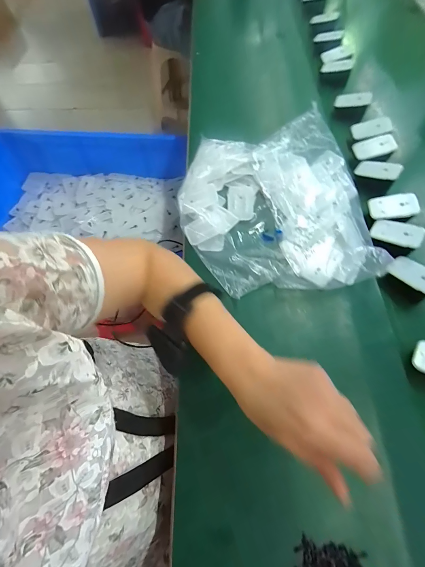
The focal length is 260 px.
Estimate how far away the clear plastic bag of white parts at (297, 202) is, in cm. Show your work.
Edges: (184, 237), (356, 189)
Actual span ≈ 29.6 cm
Span in pixels = √((356 - 184)² + (237 - 189)²) = 179 px
Depth = focal length · actual span / span in pixels = 260 · 29.6 / 179 = 43.0 cm
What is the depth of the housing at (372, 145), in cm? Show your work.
Edges: (352, 153), (396, 142)
Actual span ≈ 8.4 cm
Span in pixels = √((396 - 352)² + (153 - 142)²) = 45 px
Depth = focal length · actual span / span in pixels = 260 · 8.4 / 45 = 48.5 cm
